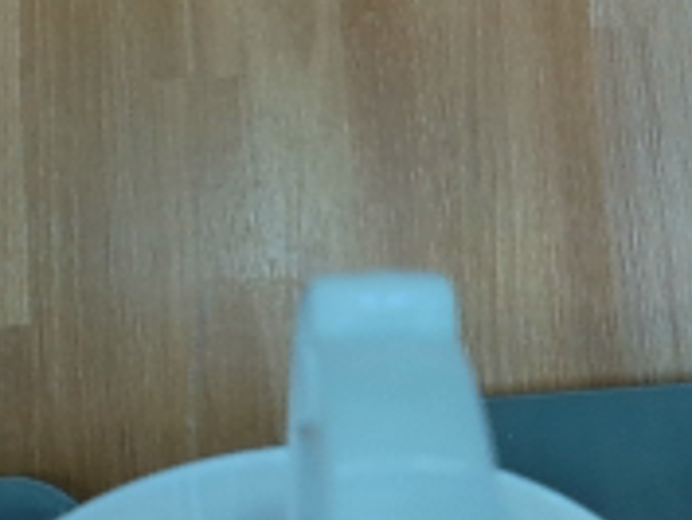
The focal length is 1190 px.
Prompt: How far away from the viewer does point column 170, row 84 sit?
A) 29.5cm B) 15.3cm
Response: A) 29.5cm

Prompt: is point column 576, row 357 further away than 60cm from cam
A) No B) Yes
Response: A) No

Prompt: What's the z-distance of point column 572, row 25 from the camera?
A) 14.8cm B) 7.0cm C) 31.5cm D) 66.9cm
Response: C) 31.5cm

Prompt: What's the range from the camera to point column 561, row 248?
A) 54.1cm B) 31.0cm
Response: B) 31.0cm

